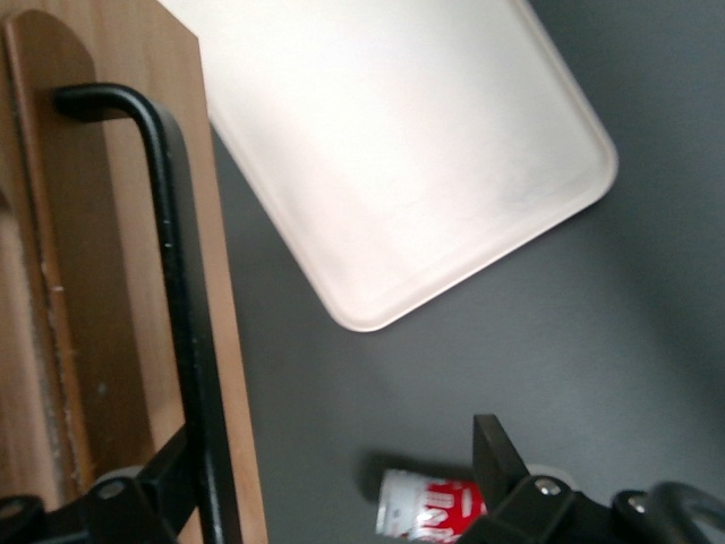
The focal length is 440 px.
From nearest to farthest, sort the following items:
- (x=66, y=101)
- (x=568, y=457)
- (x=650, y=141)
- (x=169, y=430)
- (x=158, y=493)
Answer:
(x=158, y=493)
(x=66, y=101)
(x=169, y=430)
(x=650, y=141)
(x=568, y=457)

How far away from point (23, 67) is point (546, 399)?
1.325 ft

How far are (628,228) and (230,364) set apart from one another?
1.102ft

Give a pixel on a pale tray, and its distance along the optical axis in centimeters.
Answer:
(397, 147), 37.5 centimeters

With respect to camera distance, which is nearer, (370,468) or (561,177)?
(561,177)

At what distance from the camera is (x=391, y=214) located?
0.381m

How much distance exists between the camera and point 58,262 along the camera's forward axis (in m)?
0.121

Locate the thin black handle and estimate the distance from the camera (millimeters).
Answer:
(181, 305), 118 millimeters

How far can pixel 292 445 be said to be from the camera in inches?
16.24

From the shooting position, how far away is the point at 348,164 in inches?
14.96

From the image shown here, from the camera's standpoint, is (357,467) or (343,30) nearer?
(343,30)

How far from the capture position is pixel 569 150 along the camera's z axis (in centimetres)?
36.2

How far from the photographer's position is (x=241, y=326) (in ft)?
1.331

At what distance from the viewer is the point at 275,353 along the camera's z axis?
1.329ft

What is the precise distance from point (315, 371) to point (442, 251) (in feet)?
0.522

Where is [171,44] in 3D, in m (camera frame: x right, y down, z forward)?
(-0.089, -0.104, 0.196)

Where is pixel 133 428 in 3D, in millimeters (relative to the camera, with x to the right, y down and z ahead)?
(-77, 51, 142)

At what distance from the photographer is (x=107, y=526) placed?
85 mm

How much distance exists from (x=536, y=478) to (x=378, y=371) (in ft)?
0.985
